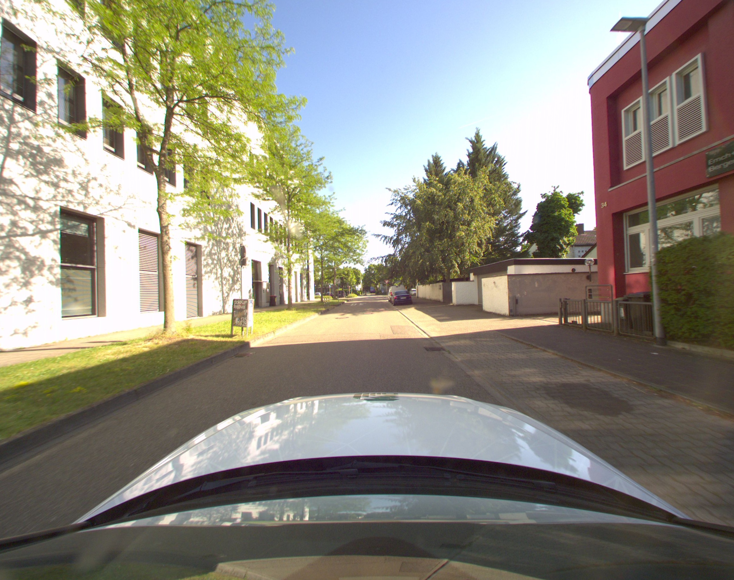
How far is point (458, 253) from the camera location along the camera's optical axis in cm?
2263

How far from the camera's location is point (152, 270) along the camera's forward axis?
523 inches

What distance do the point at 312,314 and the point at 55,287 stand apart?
10.8 metres

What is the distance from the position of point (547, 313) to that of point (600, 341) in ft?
22.5

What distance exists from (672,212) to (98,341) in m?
18.8

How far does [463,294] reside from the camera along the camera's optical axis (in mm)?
21060

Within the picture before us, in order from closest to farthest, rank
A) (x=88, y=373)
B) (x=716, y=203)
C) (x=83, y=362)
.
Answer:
(x=88, y=373) → (x=83, y=362) → (x=716, y=203)

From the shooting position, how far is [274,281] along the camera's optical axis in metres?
29.0

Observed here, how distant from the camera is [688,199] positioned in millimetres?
7686

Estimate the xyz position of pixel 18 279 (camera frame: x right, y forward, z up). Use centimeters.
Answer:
(-1032, 801, 26)

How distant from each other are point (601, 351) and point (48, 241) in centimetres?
1571

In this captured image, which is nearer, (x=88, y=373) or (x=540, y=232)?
(x=88, y=373)

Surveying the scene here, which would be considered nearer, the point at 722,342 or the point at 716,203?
the point at 722,342

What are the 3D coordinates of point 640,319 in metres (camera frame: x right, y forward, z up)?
(6.49, 6.63, -0.75)

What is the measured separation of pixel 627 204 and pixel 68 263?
18560 mm

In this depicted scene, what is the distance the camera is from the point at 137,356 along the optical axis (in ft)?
20.5

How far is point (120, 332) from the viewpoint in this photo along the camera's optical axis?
34.6 ft

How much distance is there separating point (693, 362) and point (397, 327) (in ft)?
26.2

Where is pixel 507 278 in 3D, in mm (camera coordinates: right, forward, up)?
(6306, 12771, 433)

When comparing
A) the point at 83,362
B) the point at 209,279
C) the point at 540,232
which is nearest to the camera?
the point at 83,362

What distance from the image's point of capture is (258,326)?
37.3ft

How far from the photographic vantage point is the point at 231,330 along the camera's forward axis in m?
10.1

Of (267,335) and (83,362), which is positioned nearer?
(83,362)
